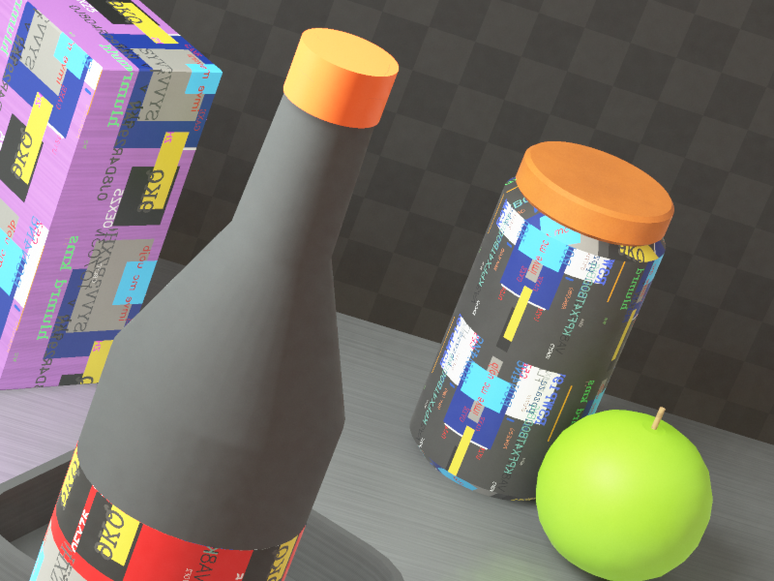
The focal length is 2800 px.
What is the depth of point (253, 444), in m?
0.831
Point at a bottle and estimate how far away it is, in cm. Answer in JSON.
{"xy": [231, 363], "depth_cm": 82.8}
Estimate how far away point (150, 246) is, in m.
1.203
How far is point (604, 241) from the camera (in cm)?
120.7
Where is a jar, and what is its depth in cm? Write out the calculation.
Pixel: (541, 316)
Endpoints: (475, 490), (610, 155)
Size in pixels = √((610 - 475)² + (490 - 155)²) = 361 px
Real size ≈ 16.2 cm
Depth = focal length × real size / size in pixels = 2800 × 16.2 / 361 = 125.7 cm
